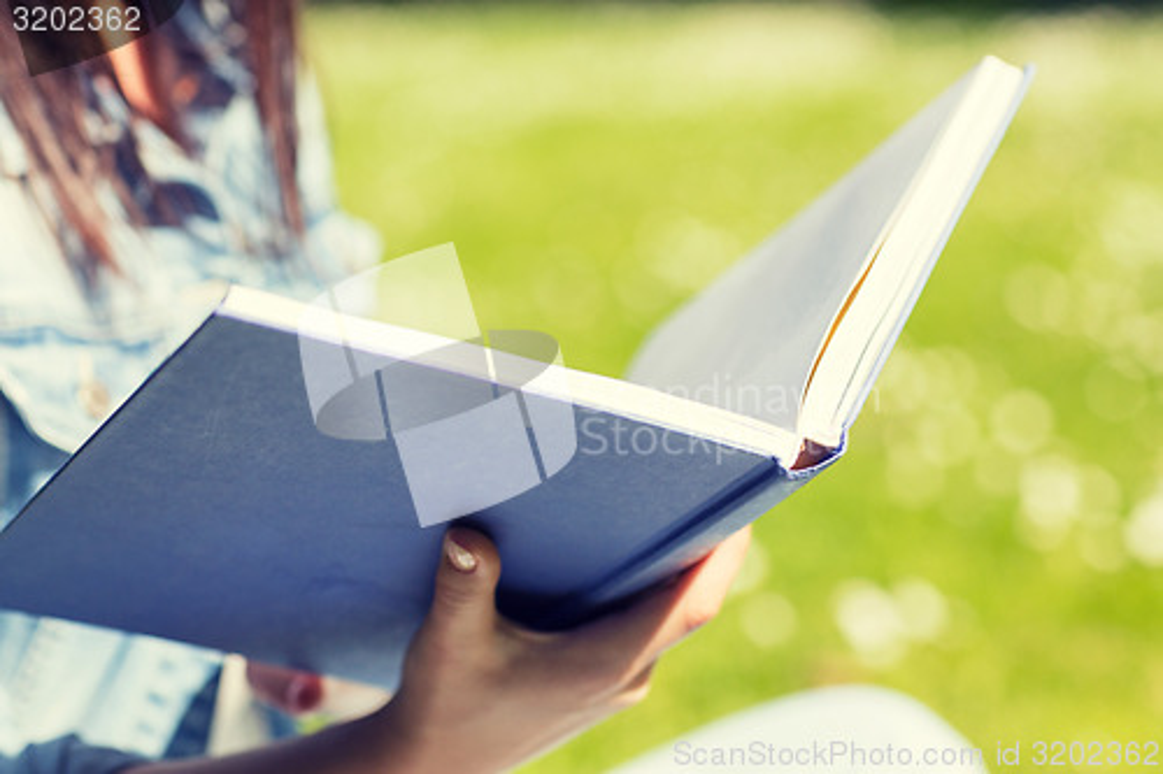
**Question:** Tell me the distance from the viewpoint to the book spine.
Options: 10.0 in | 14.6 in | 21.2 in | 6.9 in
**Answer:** 21.2 in

